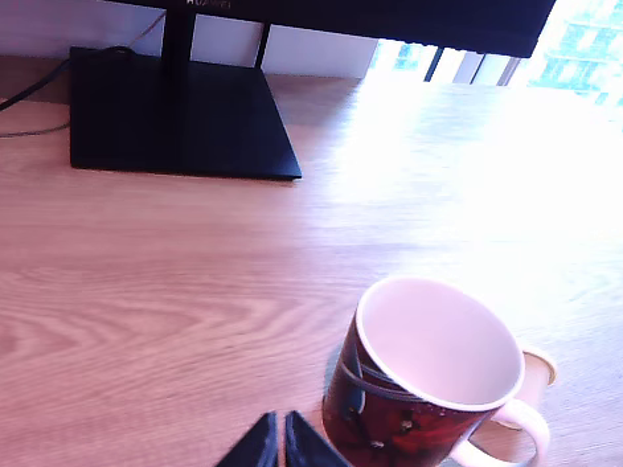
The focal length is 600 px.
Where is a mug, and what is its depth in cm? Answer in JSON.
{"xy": [431, 365], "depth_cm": 33.7}
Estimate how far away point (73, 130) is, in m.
0.47
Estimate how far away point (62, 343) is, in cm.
33.6
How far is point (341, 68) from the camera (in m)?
0.65
